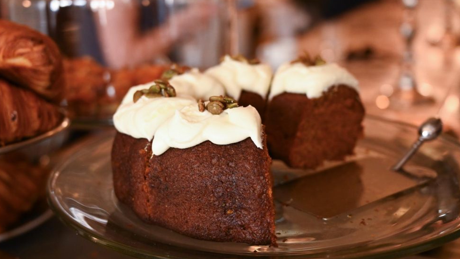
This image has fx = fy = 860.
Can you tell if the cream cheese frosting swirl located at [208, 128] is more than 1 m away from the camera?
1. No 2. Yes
1. No
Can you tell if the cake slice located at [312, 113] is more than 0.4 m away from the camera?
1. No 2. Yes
2. Yes
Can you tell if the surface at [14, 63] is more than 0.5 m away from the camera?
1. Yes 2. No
1. Yes
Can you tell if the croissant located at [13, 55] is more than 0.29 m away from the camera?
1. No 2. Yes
2. Yes
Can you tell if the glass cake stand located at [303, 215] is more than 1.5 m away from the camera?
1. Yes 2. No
2. No
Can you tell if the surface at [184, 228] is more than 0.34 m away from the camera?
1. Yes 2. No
1. Yes
